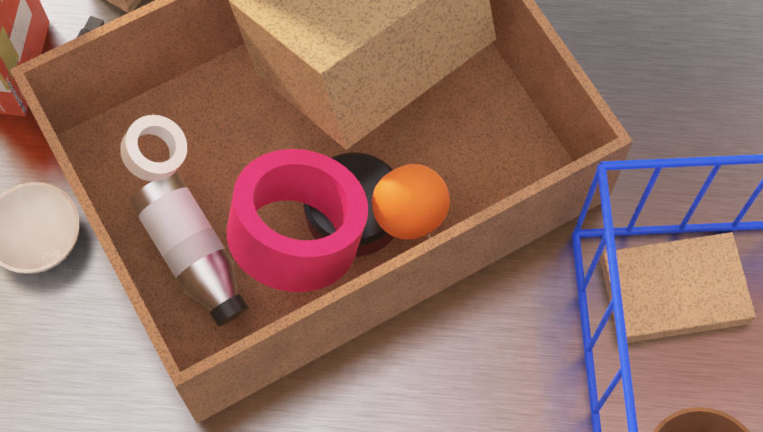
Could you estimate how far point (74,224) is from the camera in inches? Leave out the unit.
43.9

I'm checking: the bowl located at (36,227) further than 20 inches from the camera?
yes

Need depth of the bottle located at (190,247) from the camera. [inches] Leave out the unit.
42.0

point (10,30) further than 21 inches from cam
yes

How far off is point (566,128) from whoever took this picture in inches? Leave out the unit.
44.4

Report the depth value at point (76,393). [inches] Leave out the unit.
42.4

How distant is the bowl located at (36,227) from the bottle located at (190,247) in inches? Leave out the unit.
6.1

